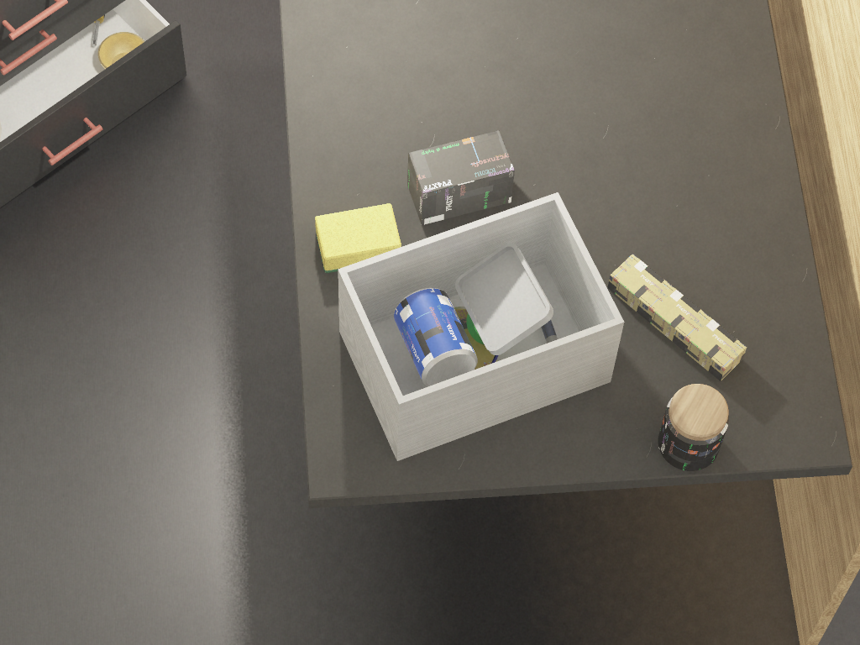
Tell me how far it is between the tray near (x=504, y=299) and the box near (x=460, y=177). Tell me briefly. -> About 0.7 feet.
Distance of the sponge near (x=355, y=235) relative to the spot at (x=250, y=122)? Tell me briefly. -> My estimate is 3.3 feet.
Depth reading at the tray near (x=504, y=299)? Tell me briefly. -> The tray near (x=504, y=299) sits about 9.1 feet away.
Not the pixel distance, the real one: how far is the jar near (x=694, y=427) from the spot at (x=281, y=228)? Tell me briefly. -> They're about 4.1 feet apart.
Depth to the spot at (x=180, y=55), please. Tell me briefly. -> It's 12.6 feet away.
Find the distance between the spot at (x=634, y=286) and the spot at (x=180, y=55). Tell me briefly. -> ~4.1 feet
